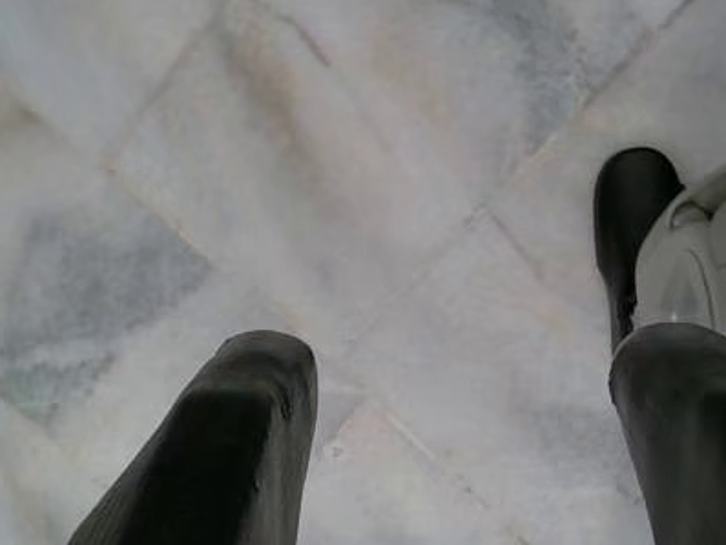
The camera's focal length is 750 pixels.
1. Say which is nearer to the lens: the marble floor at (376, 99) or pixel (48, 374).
the marble floor at (376, 99)
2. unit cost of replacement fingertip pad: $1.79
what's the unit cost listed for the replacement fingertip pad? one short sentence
The replacement fingertip pad costs $1.79 per unit.
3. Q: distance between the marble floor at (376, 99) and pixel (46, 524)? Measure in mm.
531 mm
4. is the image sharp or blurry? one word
Blurry
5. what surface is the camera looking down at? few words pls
Pale, grey-veined marble-look tiles
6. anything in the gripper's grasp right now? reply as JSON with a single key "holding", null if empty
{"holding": null}
